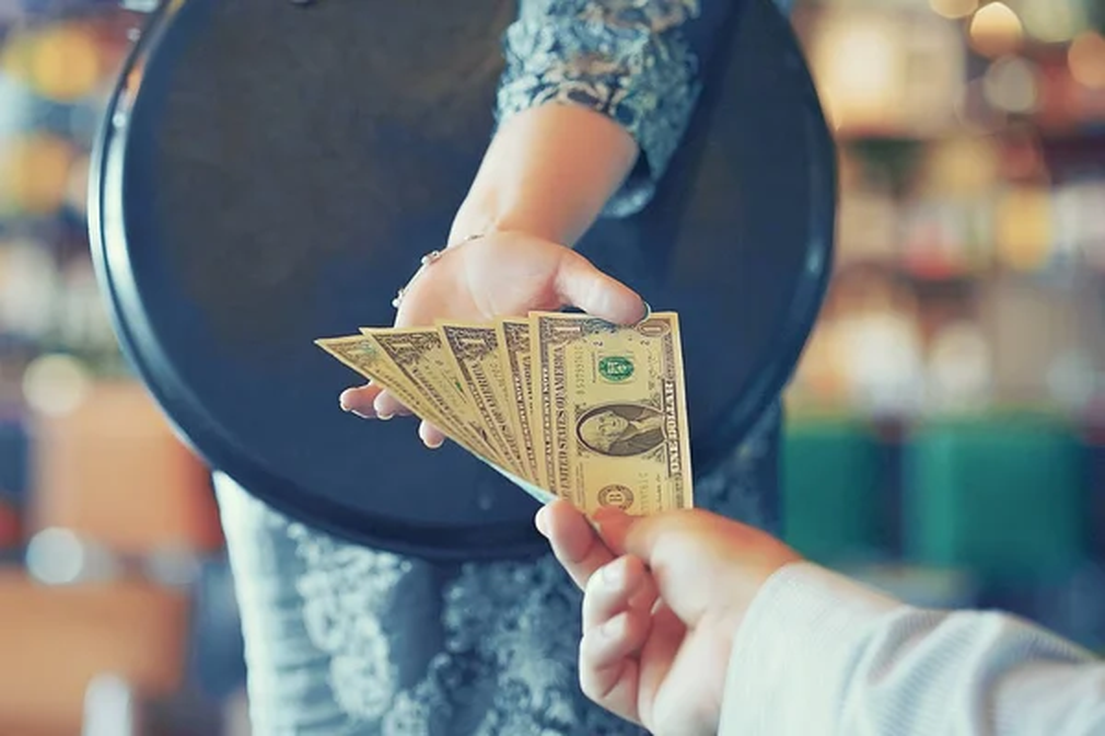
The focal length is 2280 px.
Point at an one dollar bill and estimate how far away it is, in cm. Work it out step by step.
Pixel: (612, 413)
Edges: (581, 315), (641, 512)
Apparent size = √((641 − 581)² + (512 − 315)²) = 206 px
Real size ≈ 9.0 cm
Distance from the camera = focal length × real size ÷ apparent size = 2280 × 9.0 ÷ 206 = 99.6 cm
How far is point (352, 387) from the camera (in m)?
1.010
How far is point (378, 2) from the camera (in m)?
1.067
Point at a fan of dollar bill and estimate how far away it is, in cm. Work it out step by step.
Pixel: (547, 402)
Edges: (323, 339), (687, 442)
Apparent size = √((687 − 323)² + (442 − 339)²) = 378 px
Real size ≈ 16.4 cm
Distance from the camera = focal length × real size ÷ apparent size = 2280 × 16.4 ÷ 378 = 98.9 cm
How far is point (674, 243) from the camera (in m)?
1.082
